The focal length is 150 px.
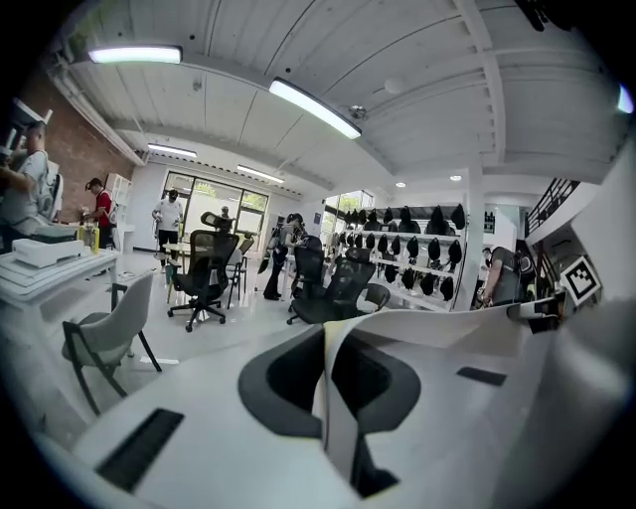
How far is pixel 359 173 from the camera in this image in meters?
3.121

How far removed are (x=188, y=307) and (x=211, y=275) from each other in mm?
537

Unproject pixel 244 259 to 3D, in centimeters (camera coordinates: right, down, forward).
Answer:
(-140.4, 14.7, 255.9)

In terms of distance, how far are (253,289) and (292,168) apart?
2891 millimetres

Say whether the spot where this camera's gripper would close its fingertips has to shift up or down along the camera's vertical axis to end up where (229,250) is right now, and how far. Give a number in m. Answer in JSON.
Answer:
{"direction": "up", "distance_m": 0.073}

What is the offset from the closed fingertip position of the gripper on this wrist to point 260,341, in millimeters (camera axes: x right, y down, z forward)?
(-621, 850, 1207)

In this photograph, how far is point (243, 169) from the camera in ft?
9.823

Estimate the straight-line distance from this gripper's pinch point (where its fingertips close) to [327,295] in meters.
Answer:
1.635

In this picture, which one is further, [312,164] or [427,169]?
[312,164]

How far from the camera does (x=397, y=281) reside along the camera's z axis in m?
1.973

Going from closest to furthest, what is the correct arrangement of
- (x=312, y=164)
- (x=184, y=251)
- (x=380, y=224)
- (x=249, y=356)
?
(x=249, y=356) < (x=184, y=251) < (x=380, y=224) < (x=312, y=164)

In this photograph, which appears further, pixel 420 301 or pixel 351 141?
pixel 351 141

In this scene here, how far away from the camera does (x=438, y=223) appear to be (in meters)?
1.543

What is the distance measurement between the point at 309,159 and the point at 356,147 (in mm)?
1258

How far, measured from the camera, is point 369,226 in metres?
2.509

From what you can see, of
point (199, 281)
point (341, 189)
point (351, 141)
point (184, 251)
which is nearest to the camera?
point (199, 281)

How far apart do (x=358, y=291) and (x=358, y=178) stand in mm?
2965

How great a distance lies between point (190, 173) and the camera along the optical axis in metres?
3.194

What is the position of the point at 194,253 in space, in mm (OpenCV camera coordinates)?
(-1123, 9, 1088)

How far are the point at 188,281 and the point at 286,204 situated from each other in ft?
13.324

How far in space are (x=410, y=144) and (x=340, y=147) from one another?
1195 mm

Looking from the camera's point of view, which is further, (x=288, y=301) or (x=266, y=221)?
(x=266, y=221)

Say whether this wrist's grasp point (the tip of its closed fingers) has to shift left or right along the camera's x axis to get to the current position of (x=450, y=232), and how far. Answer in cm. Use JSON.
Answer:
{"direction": "right", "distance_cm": 160.3}

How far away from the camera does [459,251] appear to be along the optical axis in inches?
51.25

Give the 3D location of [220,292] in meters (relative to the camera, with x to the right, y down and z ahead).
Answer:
(-1.050, 0.423, 1.347)

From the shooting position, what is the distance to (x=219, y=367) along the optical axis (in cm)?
84.5

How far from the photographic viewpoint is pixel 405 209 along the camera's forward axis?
73.10 inches
